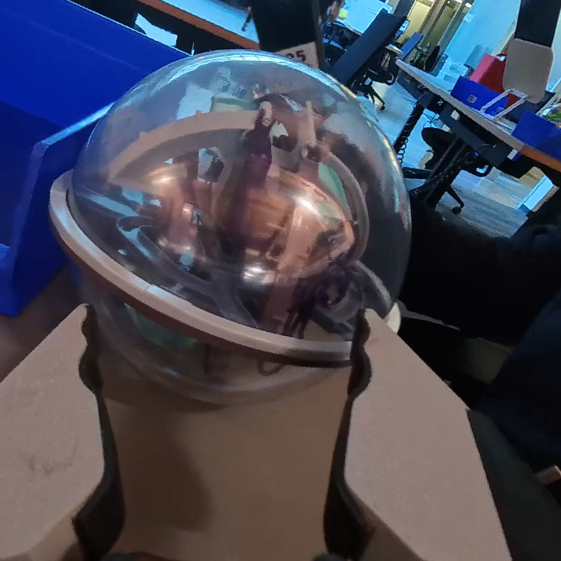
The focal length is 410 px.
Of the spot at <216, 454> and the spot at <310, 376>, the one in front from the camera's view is the spot at <310, 376>.
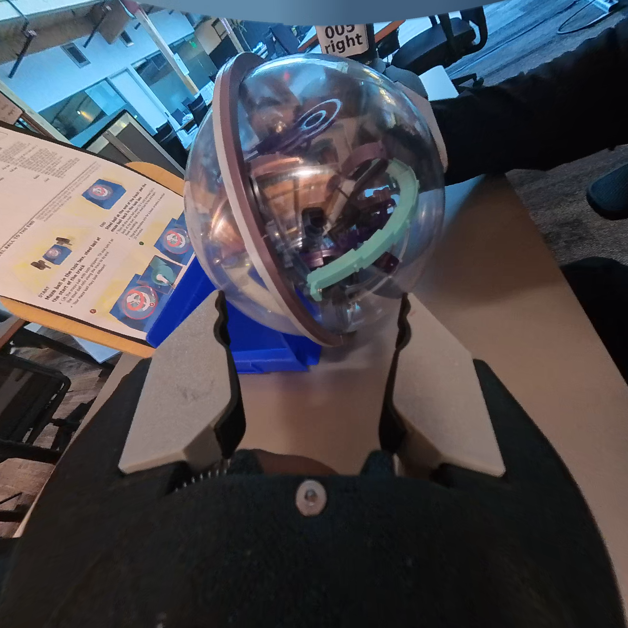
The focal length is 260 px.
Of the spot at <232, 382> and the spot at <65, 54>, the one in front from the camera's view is the spot at <232, 382>.
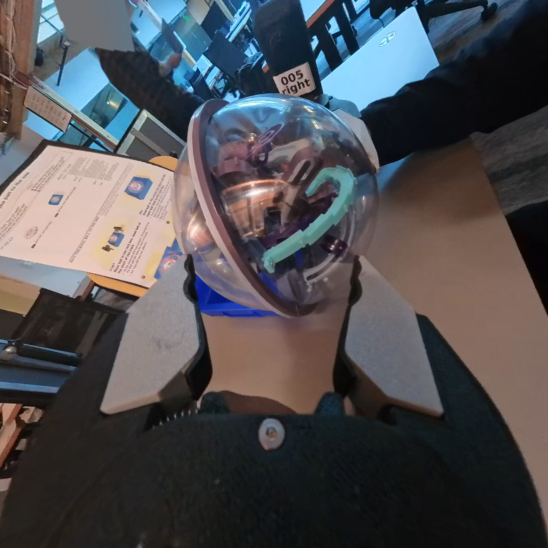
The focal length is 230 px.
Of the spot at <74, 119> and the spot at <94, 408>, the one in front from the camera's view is the spot at <94, 408>.
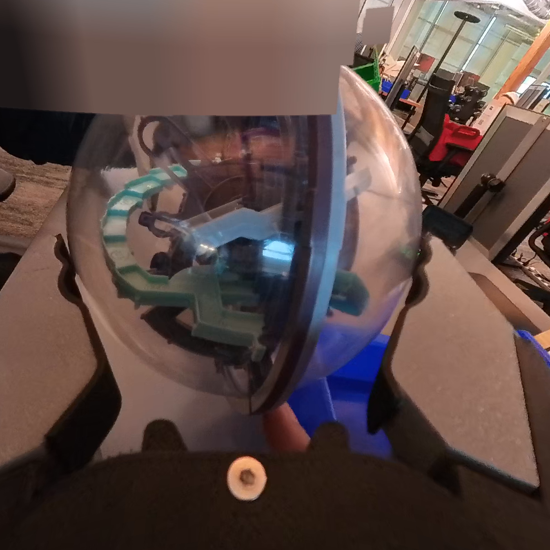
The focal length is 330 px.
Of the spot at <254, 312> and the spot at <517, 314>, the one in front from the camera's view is the spot at <254, 312>.
